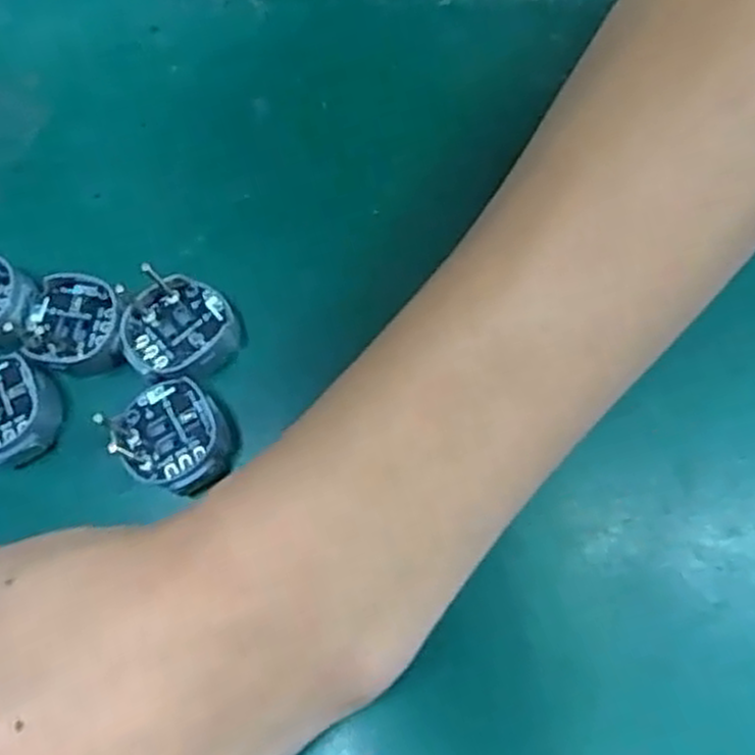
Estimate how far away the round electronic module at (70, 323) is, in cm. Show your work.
Endpoints: (18, 328), (120, 328)
Actual size ≈ 2.8 cm
Size in the image = 120 − 18 = 102 px
Focal length ≈ 780 px
Depth = focal length × actual size / size in the image = 780 × 2.8 / 102 = 21.4 cm
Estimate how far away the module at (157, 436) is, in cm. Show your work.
Endpoints: (124, 466), (227, 412)
Actual size ≈ 3.0 cm
Size in the image = √((227 − 124)² + (466 − 412)²) = 116 px
Depth = focal length × actual size / size in the image = 780 × 3.0 / 116 = 20.2 cm
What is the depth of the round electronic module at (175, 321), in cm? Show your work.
Endpoints: (121, 326), (243, 326)
Actual size ≈ 3.3 cm
Size in the image = 243 − 121 = 122 px
Depth = focal length × actual size / size in the image = 780 × 3.3 / 122 = 21.1 cm
